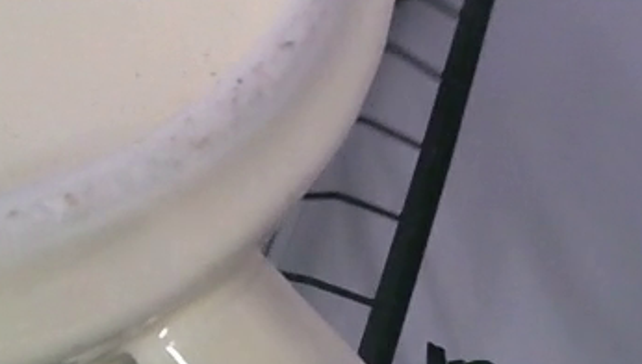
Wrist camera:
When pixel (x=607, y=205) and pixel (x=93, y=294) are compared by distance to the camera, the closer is pixel (x=93, y=294).
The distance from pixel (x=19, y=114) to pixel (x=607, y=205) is 23.3 centimeters.
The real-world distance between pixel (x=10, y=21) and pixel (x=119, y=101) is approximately 1.7 centimeters.
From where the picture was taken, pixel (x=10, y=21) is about 9.1 centimeters away.
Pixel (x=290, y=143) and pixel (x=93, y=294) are 2.8 centimeters apart.
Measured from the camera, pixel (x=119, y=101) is 8.7 centimeters away.
